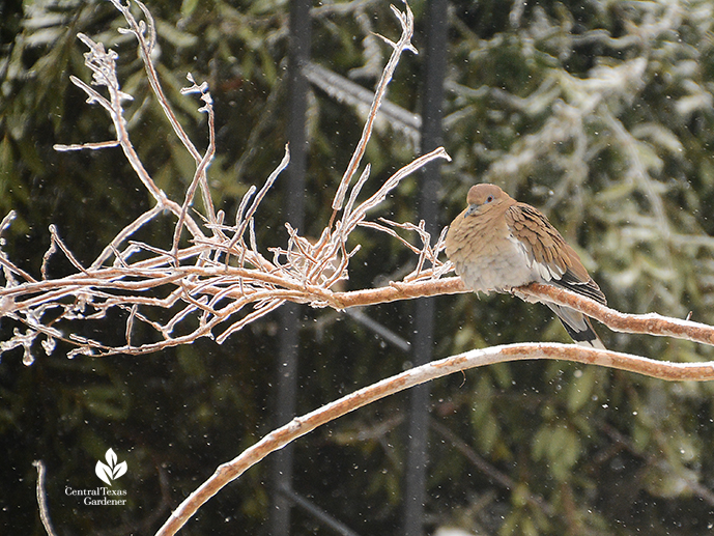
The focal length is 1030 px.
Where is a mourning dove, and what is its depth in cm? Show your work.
Position in the image: (519, 254)
Opposite edges: (461, 213), (602, 345)
Size in the image = sqrt((602 - 461)^2 + (345 - 213)^2) = 193 px
Real size: about 21.0 cm
Depth = focal length * real size / size in the image = 1030 * 21.0 / 193 = 112.1 cm
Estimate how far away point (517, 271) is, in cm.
110.7
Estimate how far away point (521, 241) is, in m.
1.107
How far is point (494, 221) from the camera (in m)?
1.125
